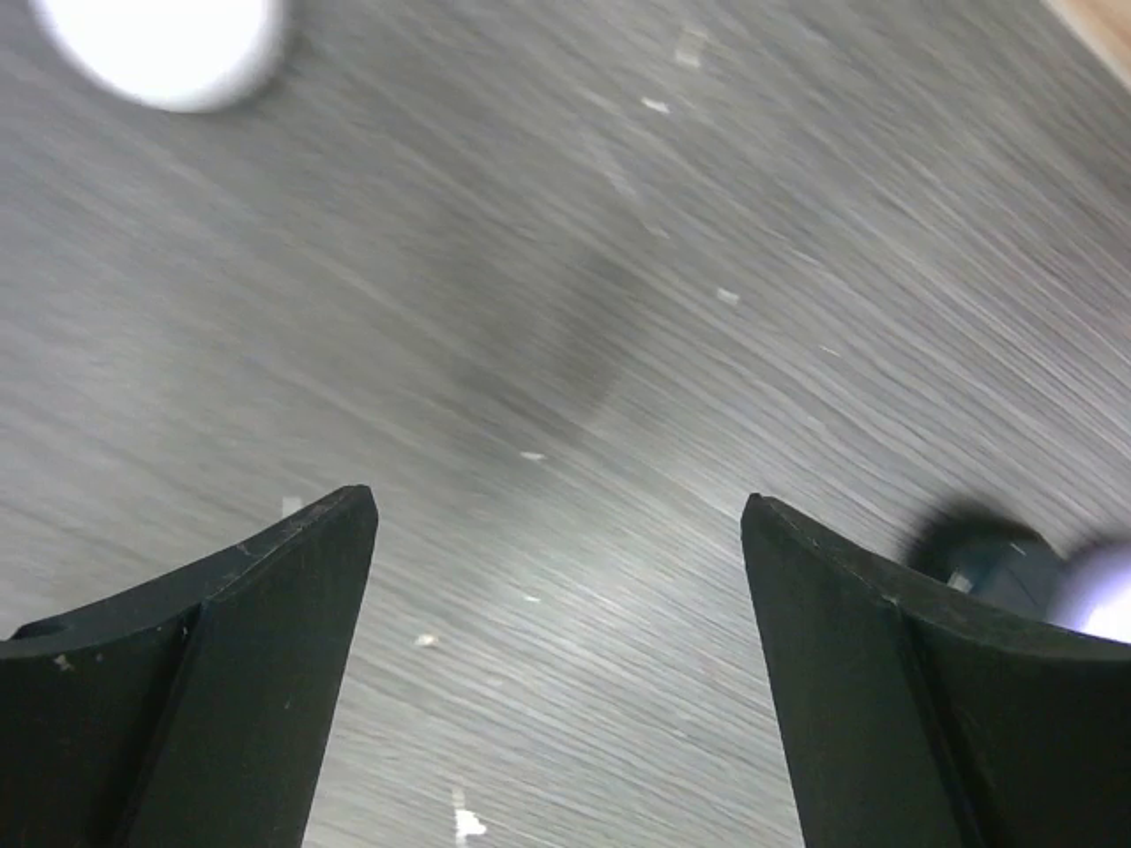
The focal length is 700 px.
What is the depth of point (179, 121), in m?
0.17
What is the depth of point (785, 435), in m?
0.21
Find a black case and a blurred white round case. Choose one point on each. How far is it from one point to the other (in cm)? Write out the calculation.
Black case: pixel (990, 553), depth ~ 21.3 cm
Blurred white round case: pixel (161, 36), depth ~ 15.0 cm
Gap across the image ~ 25.3 cm
Depth gap = 21.3 - 15.0 = 6.3 cm
Distance = sqrt(gap across the image**2 + depth gap**2) = sqrt(25.3**2 + 6.3**2) = 26.1 cm
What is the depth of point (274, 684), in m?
0.10
